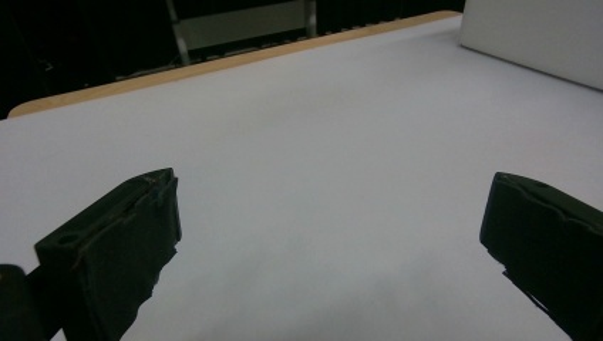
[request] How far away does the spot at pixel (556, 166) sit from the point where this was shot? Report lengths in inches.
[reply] 9.3 inches
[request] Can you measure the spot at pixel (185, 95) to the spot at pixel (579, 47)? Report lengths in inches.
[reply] 16.8 inches
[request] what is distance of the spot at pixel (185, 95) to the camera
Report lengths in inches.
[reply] 14.0 inches
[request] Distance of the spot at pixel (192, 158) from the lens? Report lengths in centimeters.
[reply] 26.3 centimeters
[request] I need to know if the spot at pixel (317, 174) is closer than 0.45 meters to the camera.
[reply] Yes
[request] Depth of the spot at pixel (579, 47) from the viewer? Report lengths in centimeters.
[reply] 32.0 centimeters
